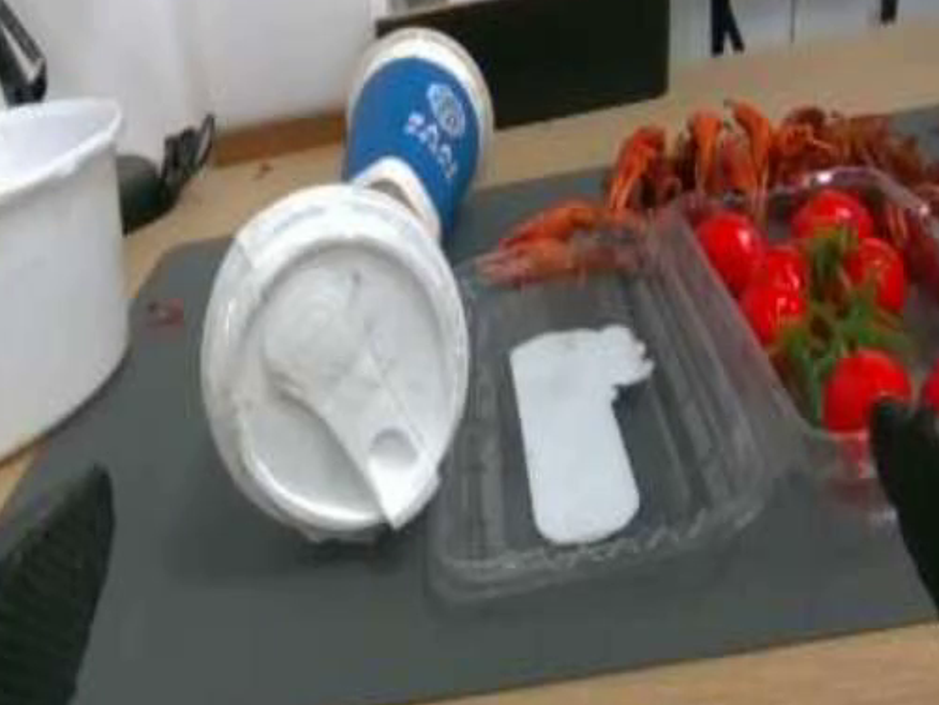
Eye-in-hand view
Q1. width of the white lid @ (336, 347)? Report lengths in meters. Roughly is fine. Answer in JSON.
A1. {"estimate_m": 0.08}

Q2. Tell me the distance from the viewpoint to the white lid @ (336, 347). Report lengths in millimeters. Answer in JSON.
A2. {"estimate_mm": 287}

